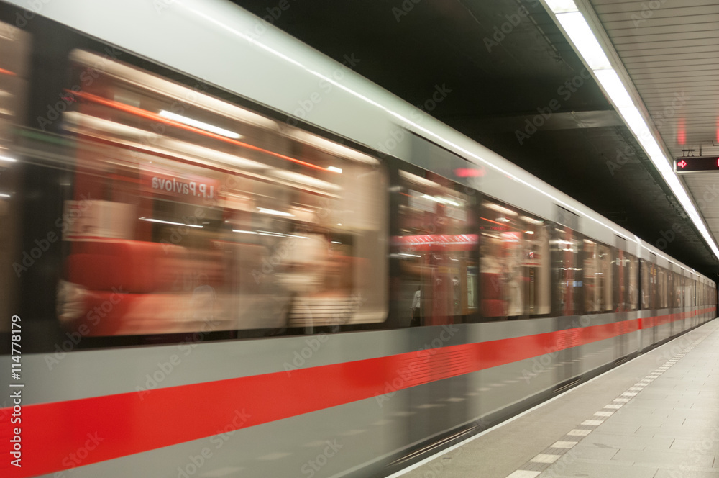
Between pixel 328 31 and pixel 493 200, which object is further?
pixel 328 31

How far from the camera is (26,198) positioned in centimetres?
274

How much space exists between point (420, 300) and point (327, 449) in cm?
174

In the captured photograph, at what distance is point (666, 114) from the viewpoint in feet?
42.4

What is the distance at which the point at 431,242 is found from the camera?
244 inches

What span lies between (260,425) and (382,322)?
5.24 feet

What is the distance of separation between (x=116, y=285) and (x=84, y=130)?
691mm

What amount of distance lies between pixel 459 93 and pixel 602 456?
929 cm

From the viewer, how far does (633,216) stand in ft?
115

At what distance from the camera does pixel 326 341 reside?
4.58 m

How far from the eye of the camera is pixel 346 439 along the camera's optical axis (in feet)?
15.7

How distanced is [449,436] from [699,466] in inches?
89.4

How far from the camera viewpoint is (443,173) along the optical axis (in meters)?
6.45

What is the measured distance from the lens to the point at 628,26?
8.86 m

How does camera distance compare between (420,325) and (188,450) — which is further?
(420,325)

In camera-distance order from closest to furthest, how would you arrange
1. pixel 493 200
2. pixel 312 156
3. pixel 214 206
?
pixel 214 206, pixel 312 156, pixel 493 200

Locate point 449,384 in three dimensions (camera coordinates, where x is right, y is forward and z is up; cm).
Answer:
(84, 647, -135)

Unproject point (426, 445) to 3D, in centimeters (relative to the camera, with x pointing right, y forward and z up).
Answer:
(58, 609, -181)

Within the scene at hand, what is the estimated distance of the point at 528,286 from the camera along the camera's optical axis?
8703 millimetres

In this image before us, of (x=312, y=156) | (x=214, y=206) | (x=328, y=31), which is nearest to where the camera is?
(x=214, y=206)

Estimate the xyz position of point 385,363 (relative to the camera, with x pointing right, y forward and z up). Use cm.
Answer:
(19, 529, -95)

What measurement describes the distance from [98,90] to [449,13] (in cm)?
840

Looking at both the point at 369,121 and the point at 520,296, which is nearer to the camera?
the point at 369,121
